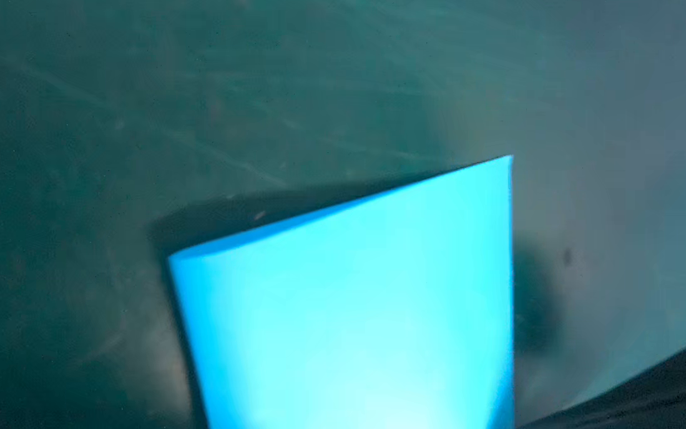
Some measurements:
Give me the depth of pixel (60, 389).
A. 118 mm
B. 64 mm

B

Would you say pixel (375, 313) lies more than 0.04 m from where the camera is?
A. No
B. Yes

B

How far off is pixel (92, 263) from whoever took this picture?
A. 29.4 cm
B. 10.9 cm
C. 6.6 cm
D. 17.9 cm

C

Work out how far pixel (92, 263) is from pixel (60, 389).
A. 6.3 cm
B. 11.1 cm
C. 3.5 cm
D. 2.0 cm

D

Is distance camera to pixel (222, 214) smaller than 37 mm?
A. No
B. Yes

A

